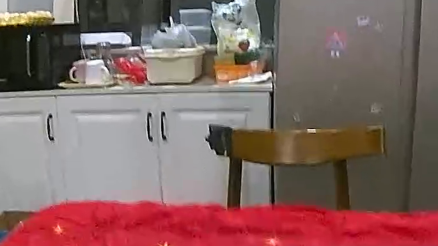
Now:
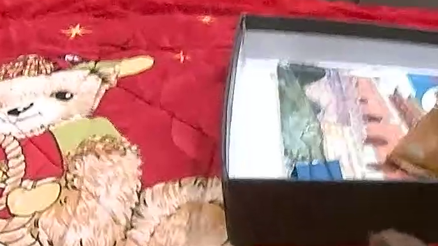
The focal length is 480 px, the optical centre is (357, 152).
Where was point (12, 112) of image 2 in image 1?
out of view
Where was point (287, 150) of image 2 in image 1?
out of view
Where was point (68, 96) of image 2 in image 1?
out of view
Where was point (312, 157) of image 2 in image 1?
out of view
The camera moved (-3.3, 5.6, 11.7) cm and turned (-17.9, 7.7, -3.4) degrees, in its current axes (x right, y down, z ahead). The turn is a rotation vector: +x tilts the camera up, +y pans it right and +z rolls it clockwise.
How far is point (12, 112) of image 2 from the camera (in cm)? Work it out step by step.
Match in image 1: out of view, so can't triangulate
Depth by eye ≈ 27.8 cm
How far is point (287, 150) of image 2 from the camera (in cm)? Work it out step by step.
Match in image 1: out of view, so can't triangulate
Depth by eye ≈ 28.0 cm
